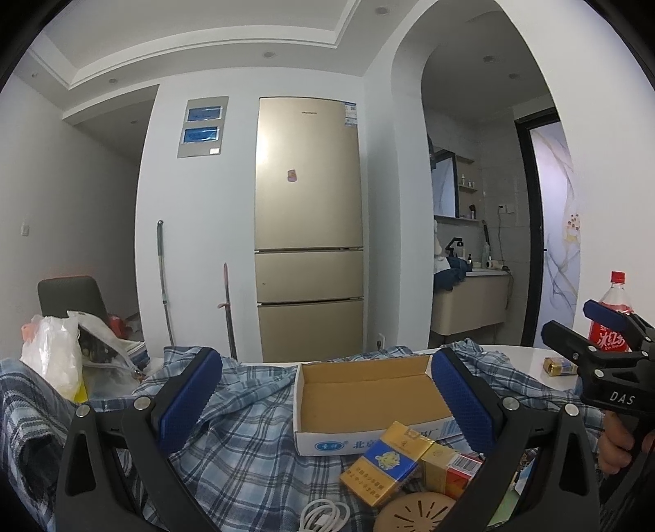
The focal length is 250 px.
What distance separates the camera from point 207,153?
1.452 m

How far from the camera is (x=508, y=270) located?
1624 millimetres

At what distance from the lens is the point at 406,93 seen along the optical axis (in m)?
1.290

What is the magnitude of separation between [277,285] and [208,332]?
80.0cm

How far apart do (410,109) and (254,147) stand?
107.9 cm

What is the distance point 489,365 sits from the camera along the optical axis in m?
0.348

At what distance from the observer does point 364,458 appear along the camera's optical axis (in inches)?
7.92

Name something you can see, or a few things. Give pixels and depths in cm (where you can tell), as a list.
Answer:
- fridge (309, 229): 116.9 cm
- round wooden disc (417, 511)
- white cable (325, 515)
- blue plaid shirt (229, 446): 24.2 cm
- white plastic bag (53, 352)

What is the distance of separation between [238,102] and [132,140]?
6.271ft

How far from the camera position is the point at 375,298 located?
5.649 ft

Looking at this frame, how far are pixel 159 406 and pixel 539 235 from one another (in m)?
2.264

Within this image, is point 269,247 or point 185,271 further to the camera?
point 185,271

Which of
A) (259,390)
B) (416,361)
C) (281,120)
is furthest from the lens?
(281,120)

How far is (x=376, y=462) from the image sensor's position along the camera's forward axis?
0.190m

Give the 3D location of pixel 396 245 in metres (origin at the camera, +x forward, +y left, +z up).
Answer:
(1.423, -0.400, 0.179)

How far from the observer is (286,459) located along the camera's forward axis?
0.705 ft

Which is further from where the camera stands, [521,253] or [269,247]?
[521,253]

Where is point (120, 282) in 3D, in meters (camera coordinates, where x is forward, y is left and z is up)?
(2.504, 2.760, -0.081)
